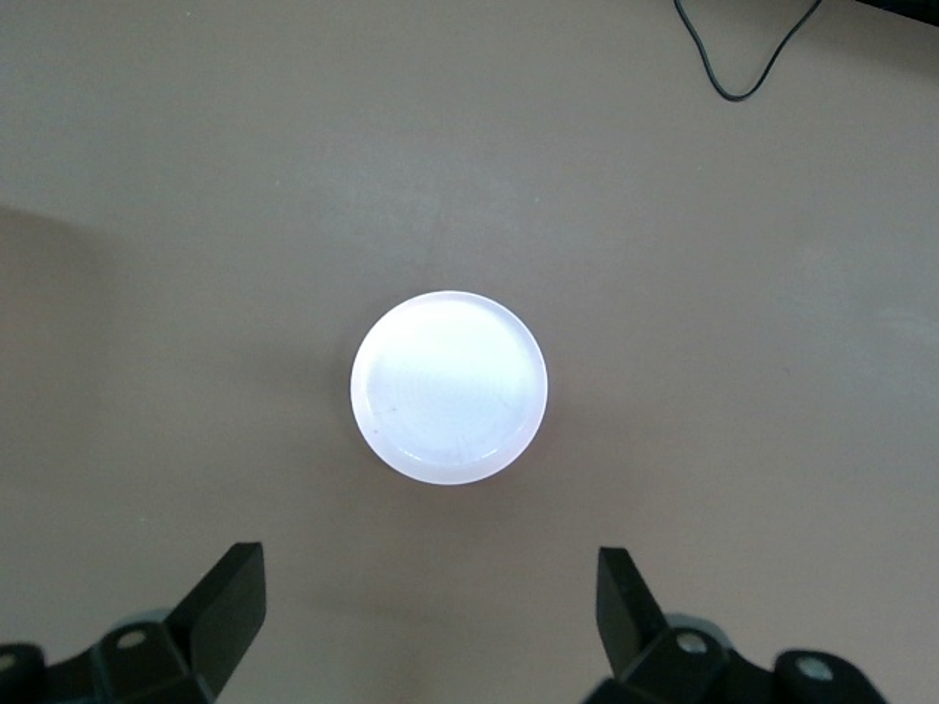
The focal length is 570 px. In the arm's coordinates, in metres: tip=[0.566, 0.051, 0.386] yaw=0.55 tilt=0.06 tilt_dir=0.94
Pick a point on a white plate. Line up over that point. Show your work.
White plate: at (448, 370)
Where the gripper would land: (435, 379)
Offset right in the picture ≈ 0.012 m
Offset up in the picture ≈ 0.009 m
Picture right, in the arm's axes = (cos(yaw), sin(yaw)) = (cos(0.55), sin(0.55)) = (0.853, 0.523)
Picture up, in the arm's axes = (-sin(yaw), cos(yaw)) = (-0.523, 0.853)
Move = offset right · picture right + offset up · picture up = 0.012 · (0.853, 0.523) + 0.009 · (-0.523, 0.853) = (0.006, 0.014) m
Goal = tip + move = (0.566, 0.051) + (0.006, 0.014) = (0.572, 0.065) m
Distance to move = √(0.006² + 0.014²) = 0.015 m
Lined up to begin with (within 0.02 m)? 0.015 < 0.02, so yes
